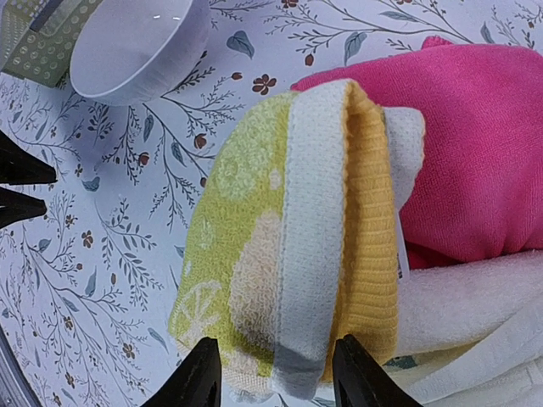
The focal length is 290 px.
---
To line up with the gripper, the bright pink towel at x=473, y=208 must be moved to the left in this image.
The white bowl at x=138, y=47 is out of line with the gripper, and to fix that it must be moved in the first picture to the right.
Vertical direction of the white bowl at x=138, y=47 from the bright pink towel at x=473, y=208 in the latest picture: up
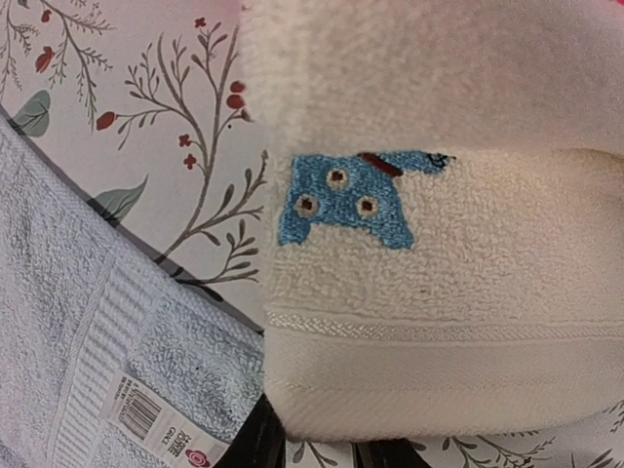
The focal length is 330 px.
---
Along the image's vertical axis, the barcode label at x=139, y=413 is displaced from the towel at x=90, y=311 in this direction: down.
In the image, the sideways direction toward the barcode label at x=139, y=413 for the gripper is left.
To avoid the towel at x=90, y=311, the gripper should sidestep right.
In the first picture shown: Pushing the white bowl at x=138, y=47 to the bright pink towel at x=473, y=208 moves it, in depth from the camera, closer
